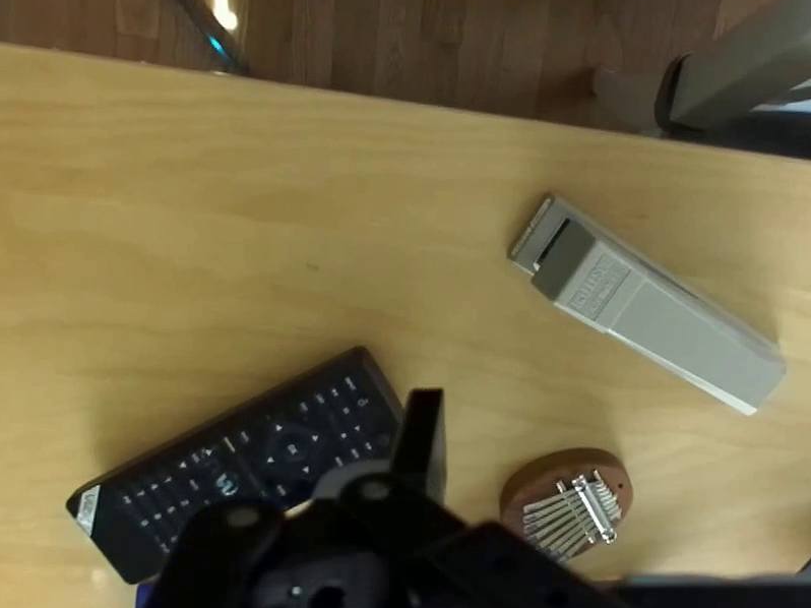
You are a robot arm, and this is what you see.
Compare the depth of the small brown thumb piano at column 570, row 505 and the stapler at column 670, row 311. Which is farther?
the small brown thumb piano
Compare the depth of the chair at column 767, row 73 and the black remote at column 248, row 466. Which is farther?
the chair
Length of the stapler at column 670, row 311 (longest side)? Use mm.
136 mm
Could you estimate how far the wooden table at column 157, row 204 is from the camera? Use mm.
340 mm
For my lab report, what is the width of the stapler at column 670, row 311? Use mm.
35 mm
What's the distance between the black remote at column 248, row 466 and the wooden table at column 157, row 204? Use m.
0.128 m
